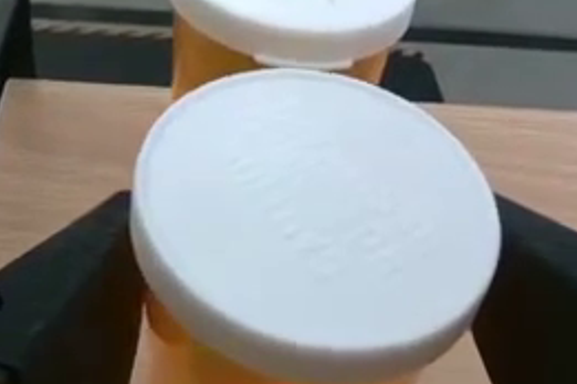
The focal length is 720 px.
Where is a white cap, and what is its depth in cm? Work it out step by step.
Location: (317, 226)
Opposite edges: (133, 226), (498, 226)
Size in pixels = 498 - 133 = 365 px
True size ≈ 4.4 cm
Depth = focal length · true size / size in pixels = 720 · 4.4 / 365 = 8.7 cm
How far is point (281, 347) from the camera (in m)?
0.077
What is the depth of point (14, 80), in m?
0.197
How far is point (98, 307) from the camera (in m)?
0.079
